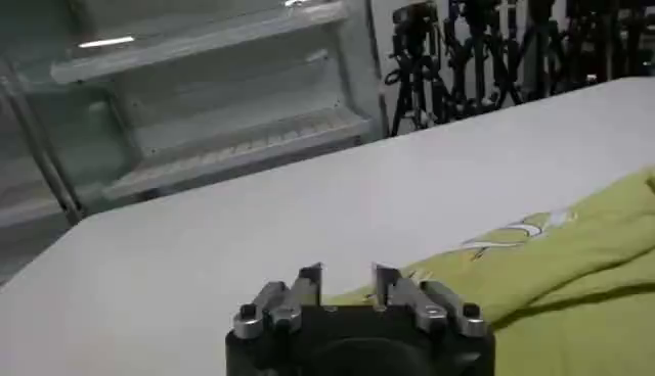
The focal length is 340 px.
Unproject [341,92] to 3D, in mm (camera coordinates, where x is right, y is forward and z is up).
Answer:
(54, 1435, 425)

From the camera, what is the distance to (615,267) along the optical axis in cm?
26.0

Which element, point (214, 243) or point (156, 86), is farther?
point (156, 86)

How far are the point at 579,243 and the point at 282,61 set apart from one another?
4.247 ft

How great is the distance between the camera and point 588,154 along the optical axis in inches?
17.59

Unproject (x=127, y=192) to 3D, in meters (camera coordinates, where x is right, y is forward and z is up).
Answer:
(-0.647, 1.079, 0.000)

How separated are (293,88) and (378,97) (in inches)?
20.26

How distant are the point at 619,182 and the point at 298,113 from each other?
1222 millimetres

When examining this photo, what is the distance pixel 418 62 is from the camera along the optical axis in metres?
1.209

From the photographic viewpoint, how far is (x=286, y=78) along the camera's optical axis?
1392mm

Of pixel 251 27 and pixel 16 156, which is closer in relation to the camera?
pixel 251 27

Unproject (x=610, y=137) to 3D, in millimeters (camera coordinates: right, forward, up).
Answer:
(407, 483, 80)

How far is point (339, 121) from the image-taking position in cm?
122.5

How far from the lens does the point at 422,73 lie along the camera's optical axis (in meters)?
1.199

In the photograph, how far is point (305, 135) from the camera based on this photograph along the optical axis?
1.159 m

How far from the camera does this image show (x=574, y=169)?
0.420 meters

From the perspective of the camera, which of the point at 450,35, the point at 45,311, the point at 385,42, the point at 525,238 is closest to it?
the point at 525,238

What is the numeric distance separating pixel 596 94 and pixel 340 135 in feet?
2.177

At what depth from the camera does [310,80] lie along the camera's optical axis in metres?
1.410

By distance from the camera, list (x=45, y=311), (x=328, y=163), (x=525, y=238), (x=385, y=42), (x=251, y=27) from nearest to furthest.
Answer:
1. (x=525, y=238)
2. (x=45, y=311)
3. (x=328, y=163)
4. (x=251, y=27)
5. (x=385, y=42)

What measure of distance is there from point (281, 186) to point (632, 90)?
2.324 ft

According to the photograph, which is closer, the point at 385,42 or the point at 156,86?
the point at 156,86

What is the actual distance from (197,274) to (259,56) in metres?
1.168
